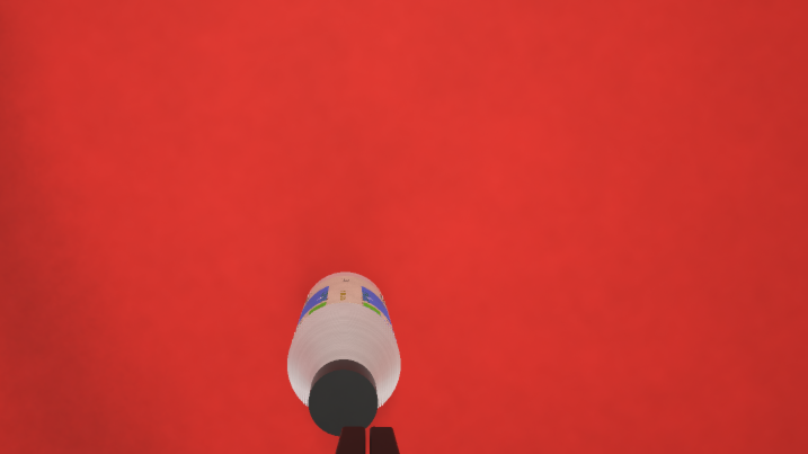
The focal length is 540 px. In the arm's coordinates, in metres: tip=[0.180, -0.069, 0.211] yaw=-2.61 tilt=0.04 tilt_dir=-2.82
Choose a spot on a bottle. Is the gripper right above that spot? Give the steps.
Bottle: pixel (344, 353)
Spot straight below the gripper: (358, 314)
Gap right in the picture ≈ -0.006 m
Gap up in the picture ≈ -0.013 m
Picture right, in the arm's axes = (cos(yaw), sin(yaw)) = (cos(-2.61), sin(-2.61)) = (-0.862, -0.507)
Picture up, in the arm's axes = (-sin(yaw), cos(yaw)) = (0.507, -0.862)
Move = gap right · picture right + gap up · picture up = -0.006 · (-0.862, -0.507) + (-0.013) · (0.507, -0.862) = (-0.001, 0.014) m
New position = tip + move = (0.180, -0.069) + (-0.001, 0.014) = (0.179, -0.055) m
Length of the move = √((-0.001)² + 0.014²) = 0.014 m
Lined up (within 0.02 m)? 0.014 < 0.02, so yes
